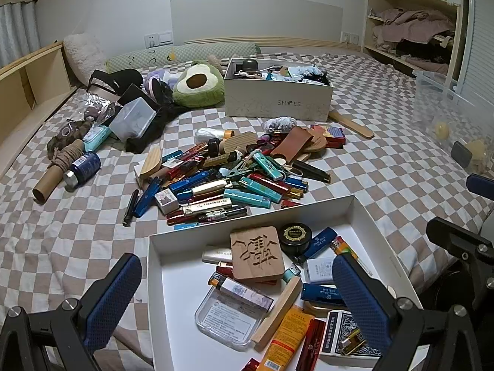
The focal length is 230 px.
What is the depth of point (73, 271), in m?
0.268
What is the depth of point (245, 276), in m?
0.258
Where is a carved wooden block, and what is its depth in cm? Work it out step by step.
Position in the image: (256, 255)
Endpoints: (232, 257), (282, 252)
Size in the image = √((282 − 232)² + (257 − 252)²) = 50 px
True size ≈ 6.3 cm
Depth = focal length × true size ÷ size in the image = 230 × 6.3 ÷ 50 = 29.0 cm
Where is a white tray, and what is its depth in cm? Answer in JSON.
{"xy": [177, 238], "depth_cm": 29.3}
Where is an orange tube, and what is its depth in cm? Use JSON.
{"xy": [284, 341], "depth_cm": 20.7}
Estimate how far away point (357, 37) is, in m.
1.276
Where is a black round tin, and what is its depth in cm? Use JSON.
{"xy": [296, 235], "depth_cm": 30.1}
